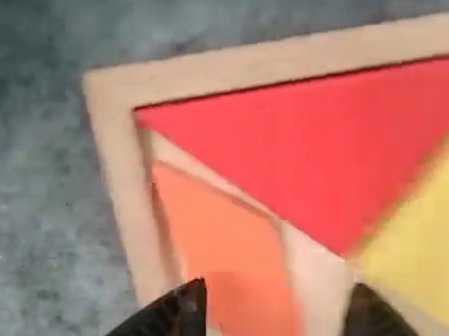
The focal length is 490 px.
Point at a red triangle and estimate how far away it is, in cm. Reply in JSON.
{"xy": [327, 152], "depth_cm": 12.7}
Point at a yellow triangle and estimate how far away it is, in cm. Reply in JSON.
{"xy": [448, 252], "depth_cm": 14.2}
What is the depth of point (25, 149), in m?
0.124
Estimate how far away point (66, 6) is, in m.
0.115
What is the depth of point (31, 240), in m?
0.132
